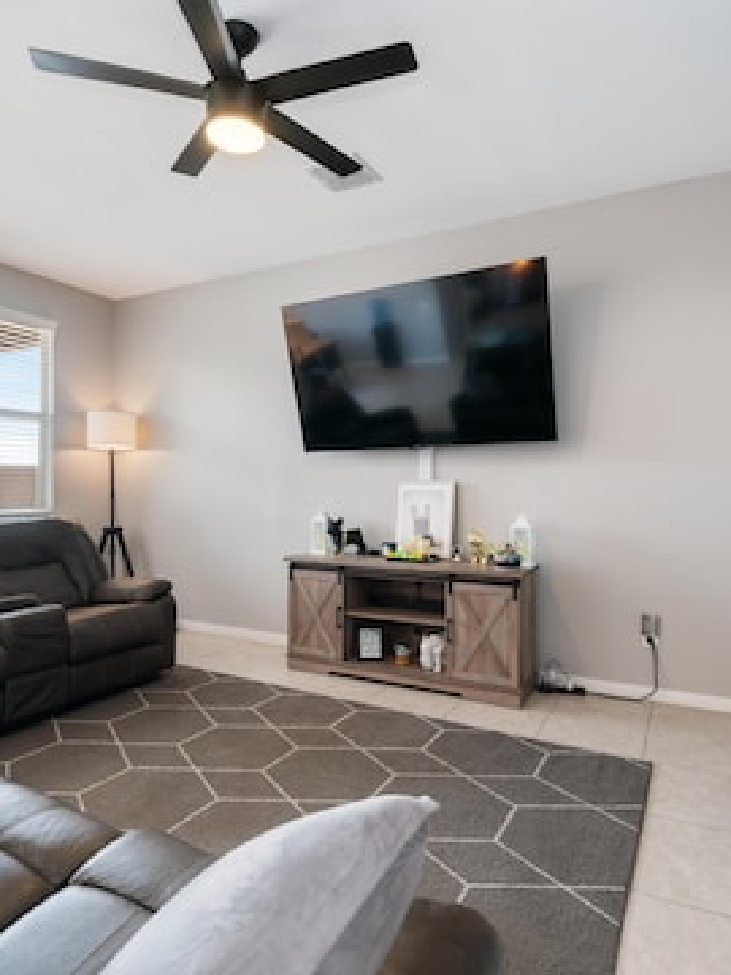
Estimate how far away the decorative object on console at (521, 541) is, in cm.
344.1
